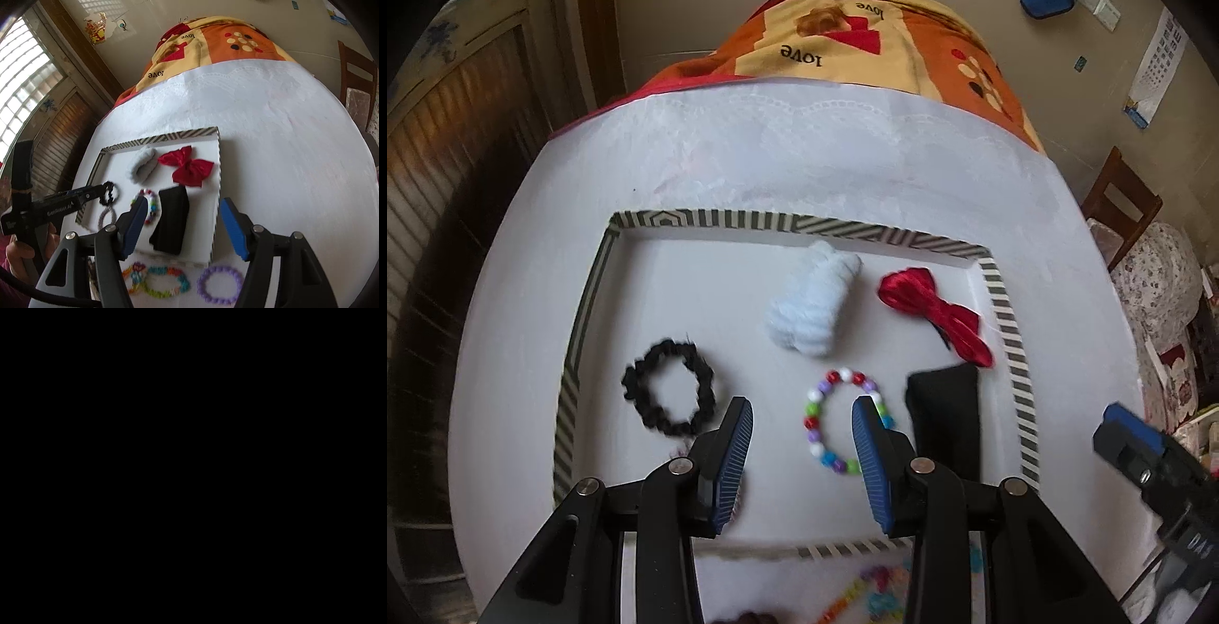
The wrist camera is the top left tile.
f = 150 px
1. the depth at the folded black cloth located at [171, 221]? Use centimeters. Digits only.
19.2
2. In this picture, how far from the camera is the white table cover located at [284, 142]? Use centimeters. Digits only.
22.0
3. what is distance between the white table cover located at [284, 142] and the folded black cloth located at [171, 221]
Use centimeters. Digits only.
23.9
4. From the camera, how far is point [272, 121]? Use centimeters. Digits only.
25.1
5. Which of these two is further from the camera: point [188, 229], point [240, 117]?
point [240, 117]
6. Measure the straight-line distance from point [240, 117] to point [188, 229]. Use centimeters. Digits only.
24.4
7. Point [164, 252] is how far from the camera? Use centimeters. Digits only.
17.7
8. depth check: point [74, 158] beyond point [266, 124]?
Yes.
